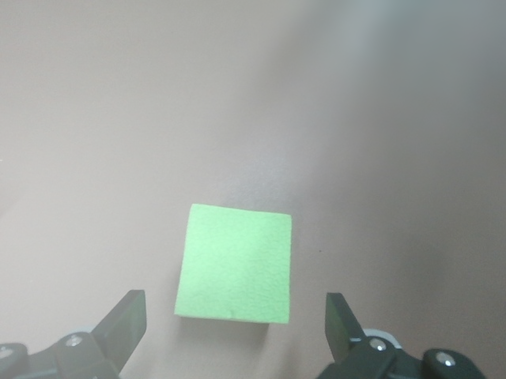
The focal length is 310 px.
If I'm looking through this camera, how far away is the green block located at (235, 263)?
approximately 16.6 centimetres

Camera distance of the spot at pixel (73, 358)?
approximately 9.6 centimetres

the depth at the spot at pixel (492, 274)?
approximately 24.2 centimetres

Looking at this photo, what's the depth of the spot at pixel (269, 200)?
approximately 24.5 centimetres

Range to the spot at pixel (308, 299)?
approximately 21.9 centimetres

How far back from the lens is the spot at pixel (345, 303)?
approximately 13.7 centimetres

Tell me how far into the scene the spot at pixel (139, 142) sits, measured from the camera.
approximately 25.1 centimetres

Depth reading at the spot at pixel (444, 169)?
approximately 27.5 centimetres

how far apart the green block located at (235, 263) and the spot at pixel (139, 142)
approximately 14.3 centimetres

